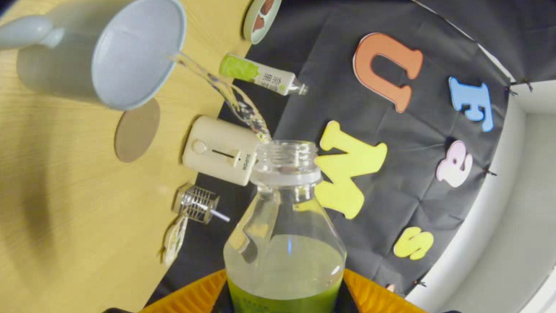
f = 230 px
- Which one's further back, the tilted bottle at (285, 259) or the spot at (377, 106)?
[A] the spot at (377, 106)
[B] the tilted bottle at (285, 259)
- A
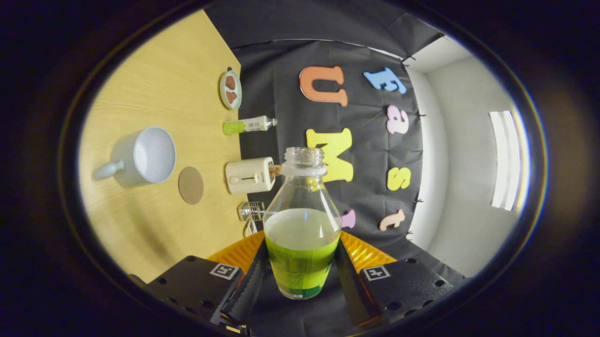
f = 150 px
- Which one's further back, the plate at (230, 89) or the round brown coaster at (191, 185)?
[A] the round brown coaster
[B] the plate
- B
